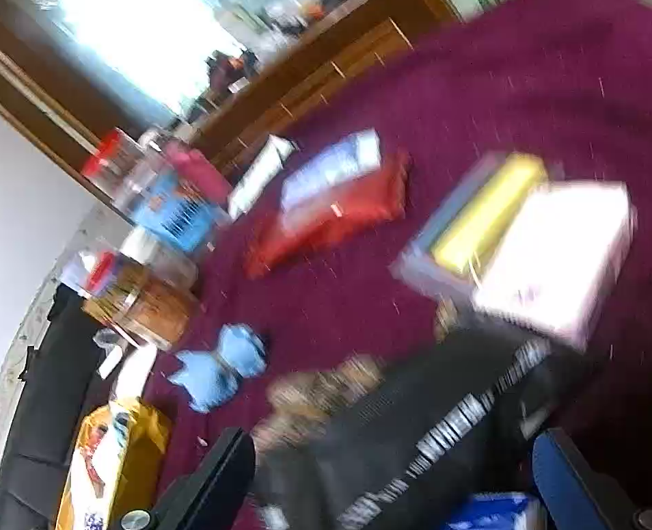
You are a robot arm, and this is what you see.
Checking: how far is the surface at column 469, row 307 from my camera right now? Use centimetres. 18.7 cm
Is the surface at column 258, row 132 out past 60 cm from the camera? yes
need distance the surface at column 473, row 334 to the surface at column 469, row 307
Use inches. 1.5 in
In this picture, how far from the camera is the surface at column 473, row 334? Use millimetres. 150 mm
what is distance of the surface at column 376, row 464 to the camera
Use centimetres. 11.3 cm
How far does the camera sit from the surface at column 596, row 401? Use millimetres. 132 mm
